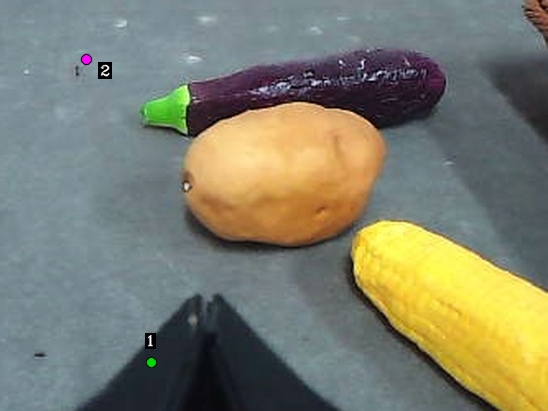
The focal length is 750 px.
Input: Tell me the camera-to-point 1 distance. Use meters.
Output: That's 0.103 m.
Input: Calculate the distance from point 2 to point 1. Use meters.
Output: Around 0.419 m, point to point.
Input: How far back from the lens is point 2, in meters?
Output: Roughly 0.489 m.
